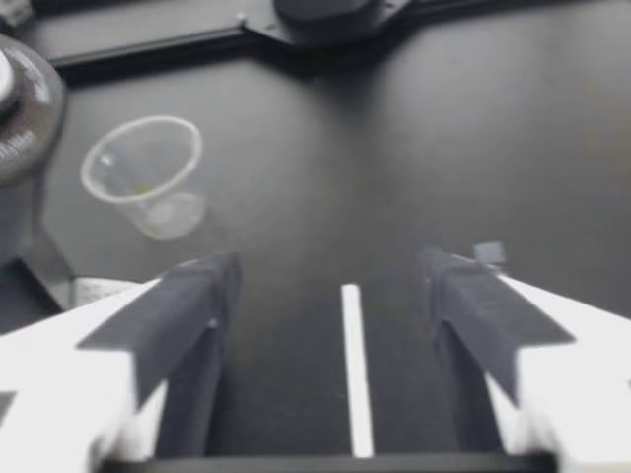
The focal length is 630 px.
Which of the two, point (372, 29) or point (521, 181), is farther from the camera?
point (372, 29)

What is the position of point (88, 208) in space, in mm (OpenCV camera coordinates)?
(-217, -22, 552)

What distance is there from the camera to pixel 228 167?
558 millimetres

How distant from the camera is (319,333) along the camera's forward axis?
0.44 m

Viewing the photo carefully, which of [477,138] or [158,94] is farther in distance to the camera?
[158,94]

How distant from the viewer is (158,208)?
475mm

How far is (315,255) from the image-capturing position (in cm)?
48.3

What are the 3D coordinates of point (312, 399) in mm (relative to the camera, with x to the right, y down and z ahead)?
(-15, 109, 410)

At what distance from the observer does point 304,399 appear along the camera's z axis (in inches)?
16.16

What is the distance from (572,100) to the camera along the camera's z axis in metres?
0.55

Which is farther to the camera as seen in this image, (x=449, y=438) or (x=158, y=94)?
(x=158, y=94)

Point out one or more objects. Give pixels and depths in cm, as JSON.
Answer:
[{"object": "cup", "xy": [149, 177], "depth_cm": 53.2}]

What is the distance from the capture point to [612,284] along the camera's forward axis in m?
0.43

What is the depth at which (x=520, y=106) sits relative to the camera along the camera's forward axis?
1.806ft

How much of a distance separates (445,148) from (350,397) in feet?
0.77

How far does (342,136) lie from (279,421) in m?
0.26

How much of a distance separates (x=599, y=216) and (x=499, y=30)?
0.809 ft

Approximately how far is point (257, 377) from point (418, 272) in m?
0.14
